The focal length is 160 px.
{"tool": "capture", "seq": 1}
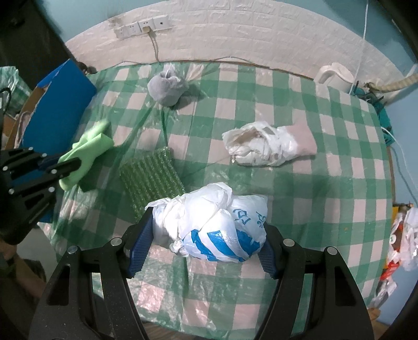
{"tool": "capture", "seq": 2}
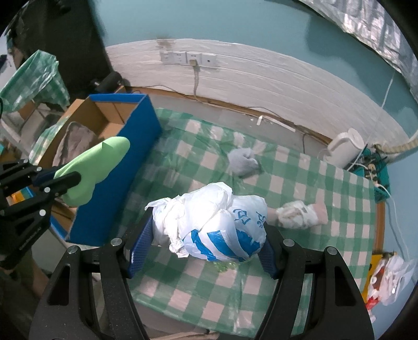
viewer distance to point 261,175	320 mm
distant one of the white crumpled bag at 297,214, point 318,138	point 318,138
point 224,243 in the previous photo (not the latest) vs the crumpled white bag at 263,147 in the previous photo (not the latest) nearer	point 224,243 in the previous photo (not the latest)
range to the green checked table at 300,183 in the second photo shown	305 mm
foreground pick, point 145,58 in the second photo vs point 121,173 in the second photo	point 121,173 in the second photo
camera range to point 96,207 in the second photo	218 mm
